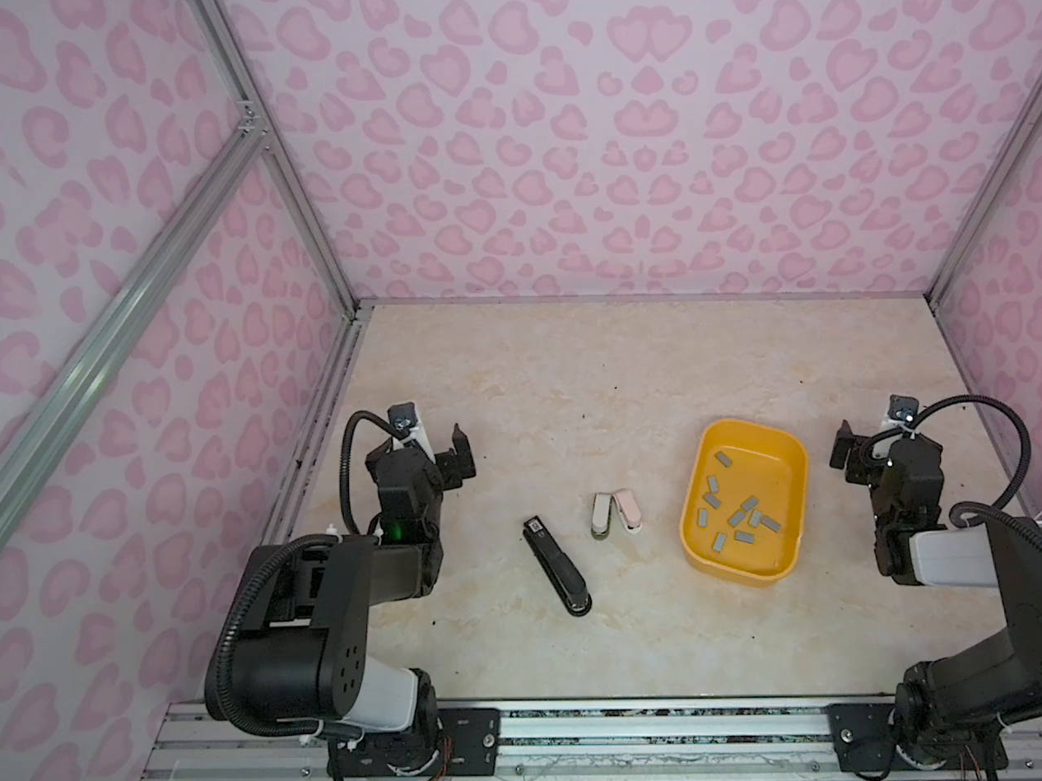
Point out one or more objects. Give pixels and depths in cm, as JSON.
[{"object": "black stapler", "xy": [565, 577], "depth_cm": 84.8}]
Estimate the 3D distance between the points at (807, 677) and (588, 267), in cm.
78.1
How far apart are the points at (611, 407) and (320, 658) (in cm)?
67.5
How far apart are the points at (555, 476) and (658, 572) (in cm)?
22.1
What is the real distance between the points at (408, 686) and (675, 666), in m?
0.345
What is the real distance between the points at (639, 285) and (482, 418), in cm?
41.7
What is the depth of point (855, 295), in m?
1.257
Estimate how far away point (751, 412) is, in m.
1.063
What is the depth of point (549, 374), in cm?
112.2
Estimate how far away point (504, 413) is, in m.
1.071
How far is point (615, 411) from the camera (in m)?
1.065
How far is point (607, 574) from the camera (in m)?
0.886
